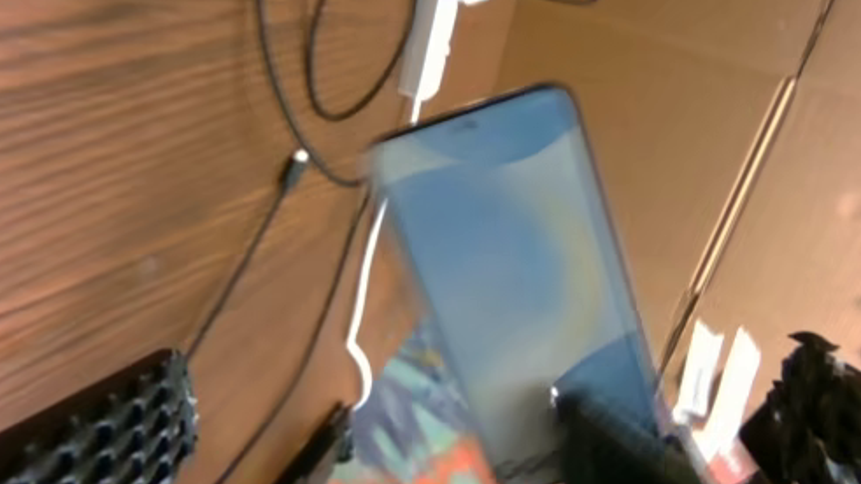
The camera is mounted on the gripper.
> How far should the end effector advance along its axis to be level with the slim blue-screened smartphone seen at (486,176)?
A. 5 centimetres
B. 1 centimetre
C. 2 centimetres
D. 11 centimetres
D
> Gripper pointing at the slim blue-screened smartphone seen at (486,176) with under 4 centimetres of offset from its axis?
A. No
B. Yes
B
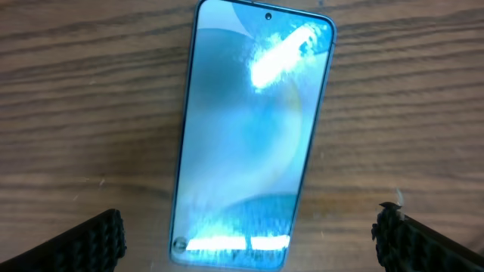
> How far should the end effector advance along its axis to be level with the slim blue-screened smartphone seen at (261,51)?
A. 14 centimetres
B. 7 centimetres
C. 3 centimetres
B
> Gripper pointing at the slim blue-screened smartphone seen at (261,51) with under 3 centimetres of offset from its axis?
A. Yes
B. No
B
